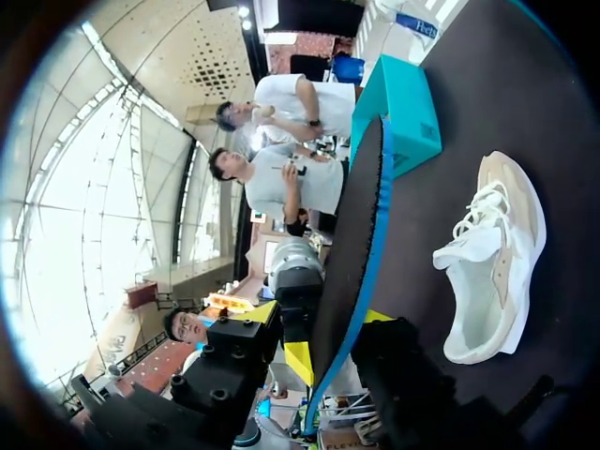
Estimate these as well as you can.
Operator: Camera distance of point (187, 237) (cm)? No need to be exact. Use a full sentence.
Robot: Point (187, 237) has a depth from the camera of 570cm.
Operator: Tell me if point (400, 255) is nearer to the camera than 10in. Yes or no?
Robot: no
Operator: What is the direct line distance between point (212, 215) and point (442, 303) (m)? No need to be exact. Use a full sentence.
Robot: In the real scene, point (212, 215) and point (442, 303) are separated by 7.46m, point to point.
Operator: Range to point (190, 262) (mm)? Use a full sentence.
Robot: Seen from the camera, point (190, 262) lies at a depth of 5840mm.
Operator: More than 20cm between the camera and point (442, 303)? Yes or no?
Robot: yes
